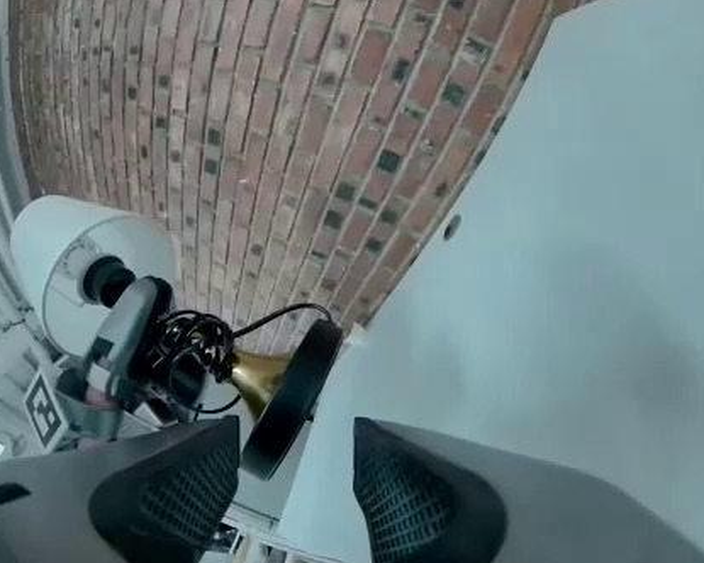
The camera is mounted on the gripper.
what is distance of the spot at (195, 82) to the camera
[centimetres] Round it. Approximately 45 cm.
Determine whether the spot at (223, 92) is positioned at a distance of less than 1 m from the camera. Yep.
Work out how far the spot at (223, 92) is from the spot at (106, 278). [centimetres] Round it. Approximately 54 cm.
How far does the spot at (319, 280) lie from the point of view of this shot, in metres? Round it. Approximately 0.75 m.
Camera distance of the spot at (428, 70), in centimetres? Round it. Approximately 42 cm.
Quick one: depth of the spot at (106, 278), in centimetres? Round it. Approximately 17 cm.
